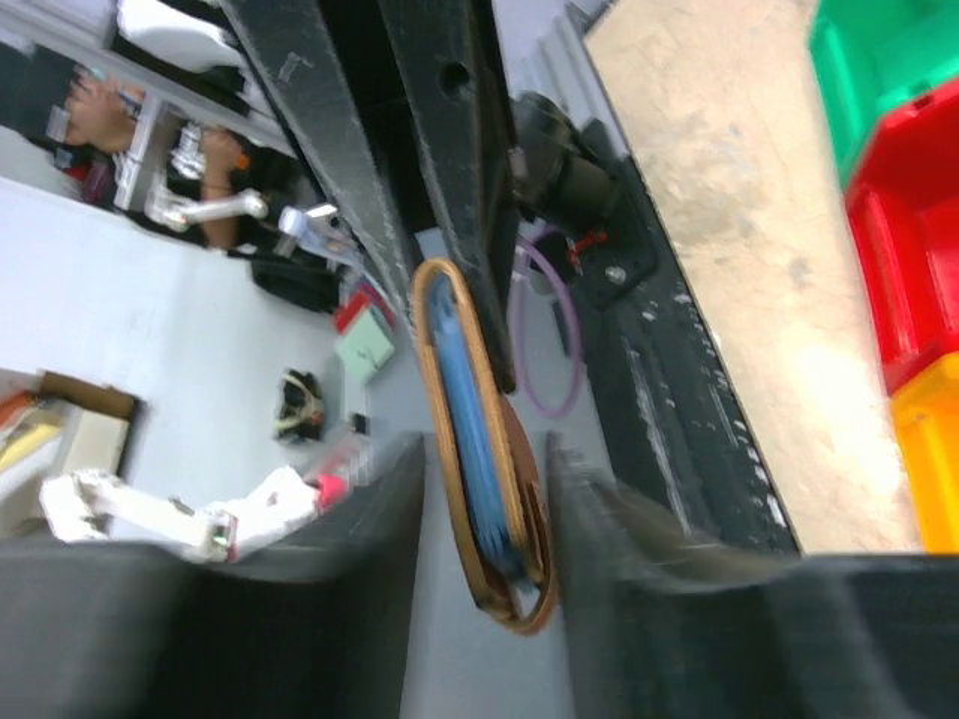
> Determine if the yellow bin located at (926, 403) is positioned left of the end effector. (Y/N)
N
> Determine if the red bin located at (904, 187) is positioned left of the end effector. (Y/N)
N
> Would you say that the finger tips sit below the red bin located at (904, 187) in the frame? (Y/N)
Y
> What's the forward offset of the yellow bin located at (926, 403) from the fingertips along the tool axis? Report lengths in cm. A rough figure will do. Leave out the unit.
7
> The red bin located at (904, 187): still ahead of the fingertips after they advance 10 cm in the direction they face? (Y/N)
Y
